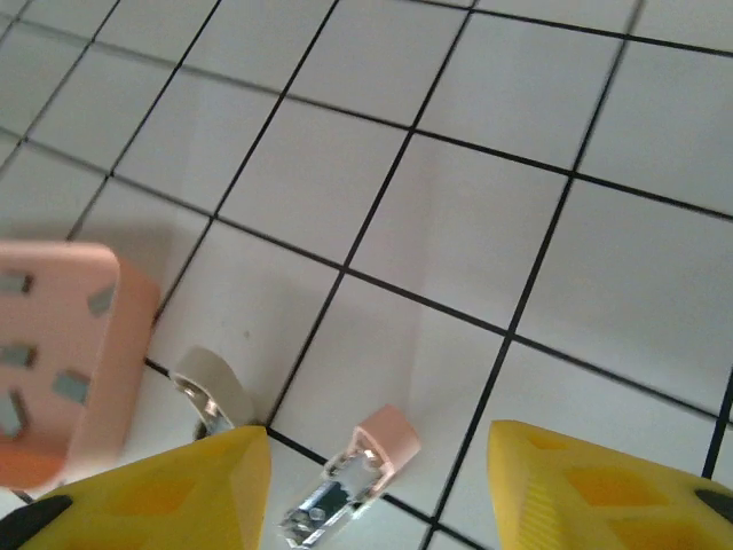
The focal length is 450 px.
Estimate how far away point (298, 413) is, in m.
0.248
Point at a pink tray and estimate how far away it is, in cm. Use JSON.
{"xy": [85, 352], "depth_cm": 28.6}
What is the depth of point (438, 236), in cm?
26.1
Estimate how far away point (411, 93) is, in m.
0.295
